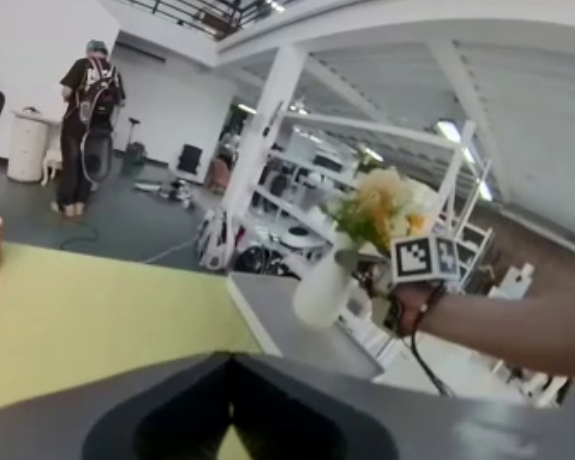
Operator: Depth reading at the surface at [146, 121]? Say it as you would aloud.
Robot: four hundred nineteen centimetres
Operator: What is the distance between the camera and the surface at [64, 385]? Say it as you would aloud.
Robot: twenty-two centimetres
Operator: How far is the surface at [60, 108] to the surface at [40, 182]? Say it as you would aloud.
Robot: eighty-six centimetres
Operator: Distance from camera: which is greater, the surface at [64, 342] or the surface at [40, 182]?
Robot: the surface at [40, 182]
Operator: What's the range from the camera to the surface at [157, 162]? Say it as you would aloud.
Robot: four hundred sixty-four centimetres
